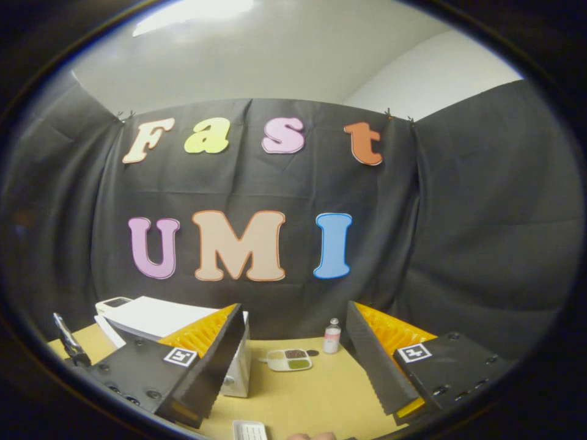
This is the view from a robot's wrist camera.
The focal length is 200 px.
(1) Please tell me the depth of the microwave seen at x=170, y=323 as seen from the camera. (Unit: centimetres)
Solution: Approximately 40.3 centimetres
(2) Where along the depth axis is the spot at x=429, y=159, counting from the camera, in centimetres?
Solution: Approximately 80.8 centimetres
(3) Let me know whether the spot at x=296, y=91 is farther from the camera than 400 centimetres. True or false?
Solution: False
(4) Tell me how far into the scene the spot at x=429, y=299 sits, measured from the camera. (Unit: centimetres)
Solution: Approximately 66.6 centimetres
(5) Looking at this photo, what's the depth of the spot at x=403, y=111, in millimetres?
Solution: Approximately 1053 millimetres
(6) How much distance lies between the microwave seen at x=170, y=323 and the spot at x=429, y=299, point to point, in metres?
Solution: Approximately 1.013 metres
